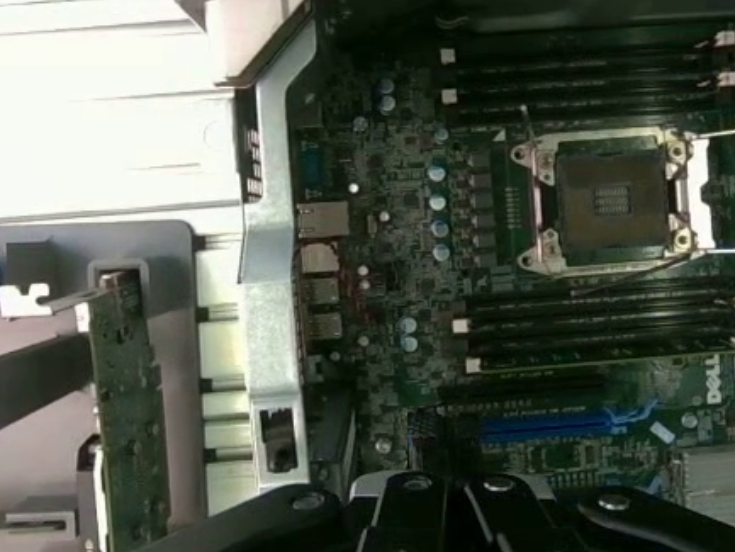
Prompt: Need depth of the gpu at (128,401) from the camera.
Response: About 12.7 in.

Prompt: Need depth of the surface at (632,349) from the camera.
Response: About 13.6 in.

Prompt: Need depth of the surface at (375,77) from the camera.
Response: About 13.5 in.

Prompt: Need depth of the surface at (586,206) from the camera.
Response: About 13.5 in.

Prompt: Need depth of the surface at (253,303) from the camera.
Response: About 8.0 in.

